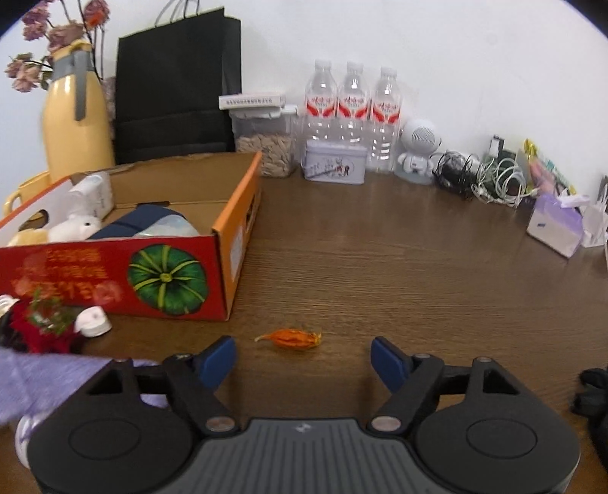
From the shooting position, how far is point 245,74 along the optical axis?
467 mm

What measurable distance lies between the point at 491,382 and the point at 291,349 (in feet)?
0.412

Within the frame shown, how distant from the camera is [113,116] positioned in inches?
16.40

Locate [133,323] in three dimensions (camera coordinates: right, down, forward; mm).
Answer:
(-128, 37, 182)

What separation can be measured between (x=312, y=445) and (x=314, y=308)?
0.527 feet

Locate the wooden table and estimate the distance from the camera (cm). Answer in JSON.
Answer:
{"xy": [399, 266], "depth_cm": 26.2}

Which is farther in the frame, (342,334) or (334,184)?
(334,184)

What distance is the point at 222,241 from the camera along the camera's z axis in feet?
0.529

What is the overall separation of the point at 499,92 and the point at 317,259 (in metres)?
0.608

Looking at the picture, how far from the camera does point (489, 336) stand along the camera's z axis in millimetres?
187

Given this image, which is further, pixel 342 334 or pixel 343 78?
pixel 343 78

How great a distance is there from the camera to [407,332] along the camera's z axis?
19.2 cm

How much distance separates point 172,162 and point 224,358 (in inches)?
12.48

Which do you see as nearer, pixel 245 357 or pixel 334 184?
pixel 245 357

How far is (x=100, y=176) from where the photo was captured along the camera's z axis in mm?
306

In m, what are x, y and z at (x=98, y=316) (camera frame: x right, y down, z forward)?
(-0.155, 0.032, 0.169)

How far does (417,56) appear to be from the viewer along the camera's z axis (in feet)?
1.360

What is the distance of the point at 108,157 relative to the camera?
0.395 m
